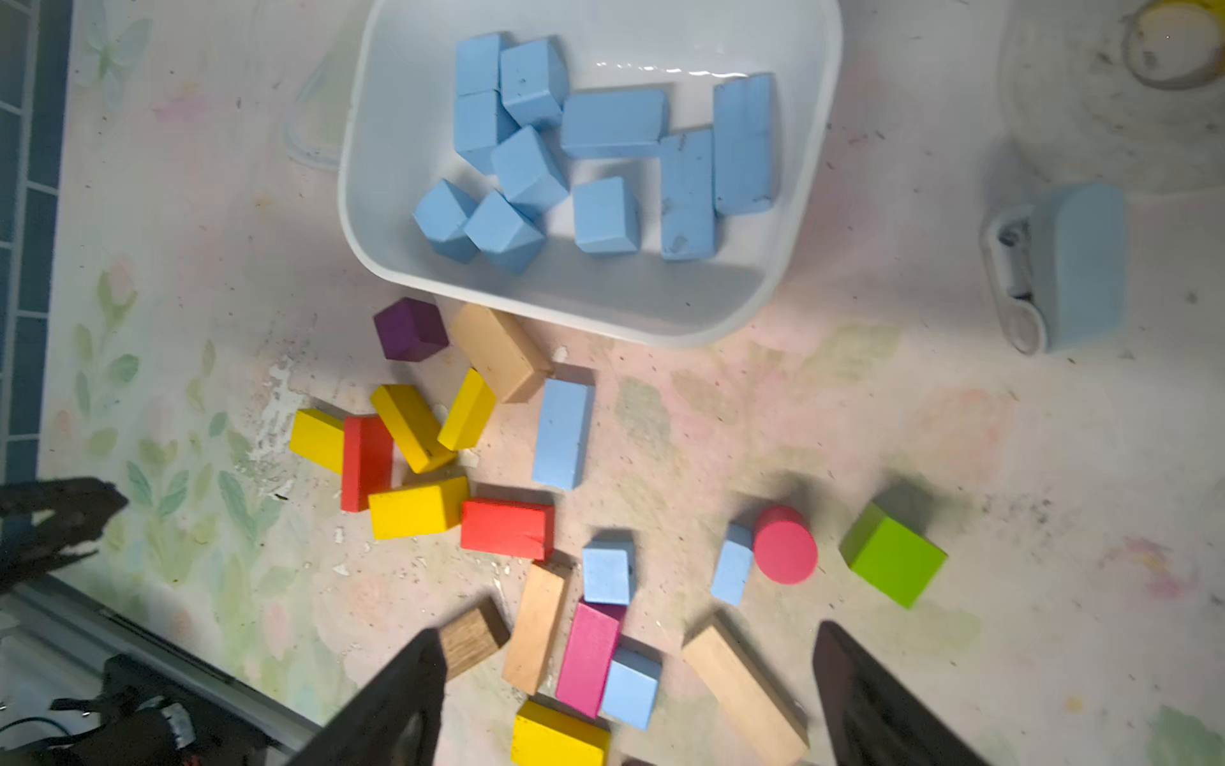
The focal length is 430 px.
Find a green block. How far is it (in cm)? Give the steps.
Position in the image: (890, 556)
Opposite edges: (870, 584), (909, 529)
Span in the image = √((909 − 870)² + (584 − 529)²) = 67 px
Real span ≈ 3.0 cm
Distance = focal length × real span / span in the image = 430 × 3.0 / 67 = 19.3 cm
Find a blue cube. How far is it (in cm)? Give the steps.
Position in the image: (533, 73)
Opposite edges: (500, 89), (568, 80)
Span in the image = √((568 − 500)² + (89 − 80)²) = 69 px
Real span ≈ 4.0 cm
Distance = focal length × real span / span in the image = 430 × 4.0 / 69 = 24.9 cm
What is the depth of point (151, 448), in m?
0.39
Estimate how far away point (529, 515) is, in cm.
26.8
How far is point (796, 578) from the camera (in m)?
0.21
